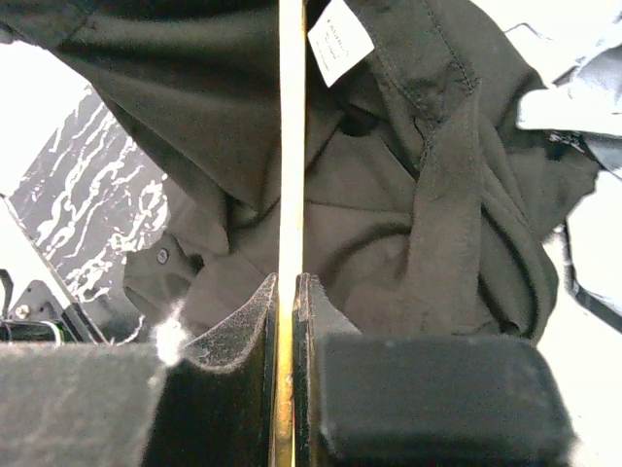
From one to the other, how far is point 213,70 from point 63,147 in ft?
1.53

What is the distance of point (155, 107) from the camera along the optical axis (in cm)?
15.5

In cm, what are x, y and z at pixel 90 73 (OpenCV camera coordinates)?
(-7.8, -5.7, 13.3)

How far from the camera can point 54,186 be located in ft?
1.66

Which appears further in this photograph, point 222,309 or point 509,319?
point 222,309

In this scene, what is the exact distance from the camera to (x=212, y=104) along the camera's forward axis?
0.18 meters

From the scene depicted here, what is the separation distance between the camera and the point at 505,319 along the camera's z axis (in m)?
0.23

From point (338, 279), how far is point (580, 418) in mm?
168

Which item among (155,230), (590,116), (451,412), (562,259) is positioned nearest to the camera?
(451,412)

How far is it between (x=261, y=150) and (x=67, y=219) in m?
0.38

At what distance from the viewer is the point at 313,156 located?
25.3cm

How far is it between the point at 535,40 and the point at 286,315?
312 millimetres

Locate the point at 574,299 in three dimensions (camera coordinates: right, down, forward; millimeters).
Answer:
(171, 40, 245)

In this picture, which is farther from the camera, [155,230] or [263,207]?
[155,230]

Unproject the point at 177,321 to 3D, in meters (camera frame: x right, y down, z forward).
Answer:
(-0.127, 0.080, 0.359)

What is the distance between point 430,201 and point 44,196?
52.2cm

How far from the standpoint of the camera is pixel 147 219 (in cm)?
41.8

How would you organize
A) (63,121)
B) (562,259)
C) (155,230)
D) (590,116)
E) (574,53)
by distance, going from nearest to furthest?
(590,116) → (562,259) → (574,53) → (155,230) → (63,121)

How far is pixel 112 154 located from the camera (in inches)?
18.70

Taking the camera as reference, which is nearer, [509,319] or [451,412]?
[451,412]

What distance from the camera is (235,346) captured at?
0.249ft

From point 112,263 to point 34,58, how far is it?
12.70 inches

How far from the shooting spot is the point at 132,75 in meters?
0.14
